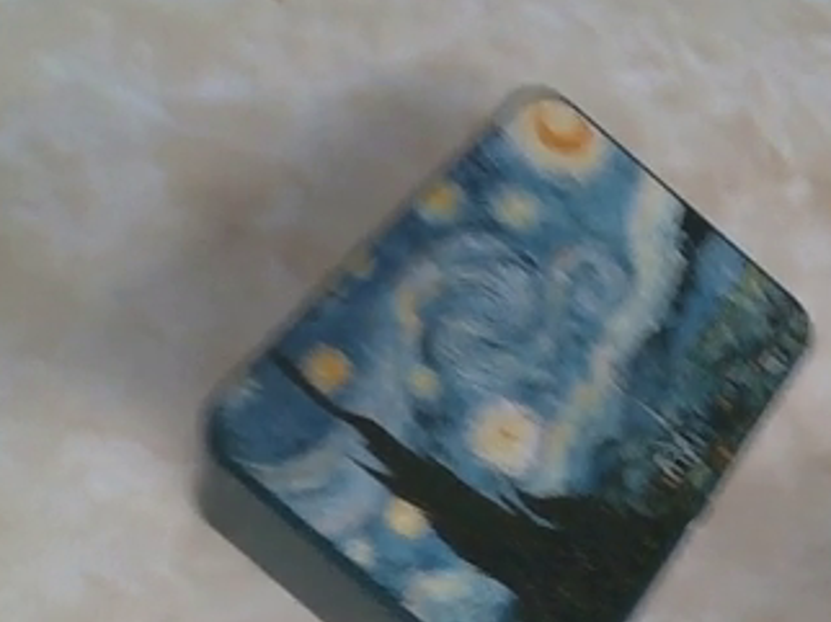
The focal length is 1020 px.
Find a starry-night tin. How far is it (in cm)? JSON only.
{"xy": [476, 445], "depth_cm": 29.1}
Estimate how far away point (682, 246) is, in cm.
33.5
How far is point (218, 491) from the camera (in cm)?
32.9
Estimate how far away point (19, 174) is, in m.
0.358
